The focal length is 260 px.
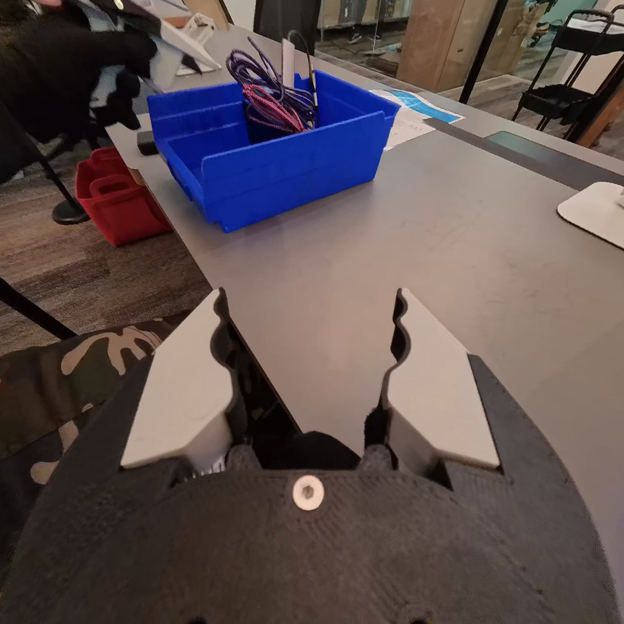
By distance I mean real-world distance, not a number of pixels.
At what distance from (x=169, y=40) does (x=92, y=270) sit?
1314 mm

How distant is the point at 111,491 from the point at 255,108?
43.1 cm

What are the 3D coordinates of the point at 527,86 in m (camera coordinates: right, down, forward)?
(2.468, -2.587, 3.001)

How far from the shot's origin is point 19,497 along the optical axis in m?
0.19

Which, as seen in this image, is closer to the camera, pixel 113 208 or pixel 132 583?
pixel 132 583

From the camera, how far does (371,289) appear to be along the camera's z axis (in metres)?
0.30

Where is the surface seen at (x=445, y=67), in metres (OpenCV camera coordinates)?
(1.324, -2.423, 2.597)

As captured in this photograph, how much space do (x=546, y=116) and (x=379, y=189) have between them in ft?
6.27

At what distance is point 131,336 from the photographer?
0.30 metres

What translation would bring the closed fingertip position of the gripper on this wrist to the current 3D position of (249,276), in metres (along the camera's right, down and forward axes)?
(-0.074, -0.028, 0.156)

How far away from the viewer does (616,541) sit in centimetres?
17.4

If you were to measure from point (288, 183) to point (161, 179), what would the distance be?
23.5 cm

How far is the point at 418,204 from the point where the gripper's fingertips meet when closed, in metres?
0.33

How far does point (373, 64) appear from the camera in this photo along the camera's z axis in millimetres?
3256

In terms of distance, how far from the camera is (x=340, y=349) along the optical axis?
255 millimetres

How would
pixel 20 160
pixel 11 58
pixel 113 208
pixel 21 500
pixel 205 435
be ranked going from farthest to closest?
pixel 113 208
pixel 20 160
pixel 11 58
pixel 21 500
pixel 205 435

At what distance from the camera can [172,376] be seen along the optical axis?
0.258ft

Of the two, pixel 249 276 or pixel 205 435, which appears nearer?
pixel 205 435

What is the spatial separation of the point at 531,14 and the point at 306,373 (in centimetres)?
473.8

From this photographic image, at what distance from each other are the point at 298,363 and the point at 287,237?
181 millimetres

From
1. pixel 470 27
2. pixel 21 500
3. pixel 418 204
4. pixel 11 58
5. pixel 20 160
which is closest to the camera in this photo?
pixel 21 500

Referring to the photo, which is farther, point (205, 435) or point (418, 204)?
point (418, 204)

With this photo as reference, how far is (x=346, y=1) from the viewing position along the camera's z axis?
3850 mm

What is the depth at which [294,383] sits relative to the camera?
234 millimetres

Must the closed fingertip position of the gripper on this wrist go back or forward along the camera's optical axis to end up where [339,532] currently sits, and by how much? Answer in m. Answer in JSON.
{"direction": "back", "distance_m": 0.108}

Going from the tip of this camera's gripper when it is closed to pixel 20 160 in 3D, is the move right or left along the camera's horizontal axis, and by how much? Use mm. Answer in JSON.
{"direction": "left", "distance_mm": 314}

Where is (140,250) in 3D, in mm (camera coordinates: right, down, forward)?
(-875, -313, 1337)
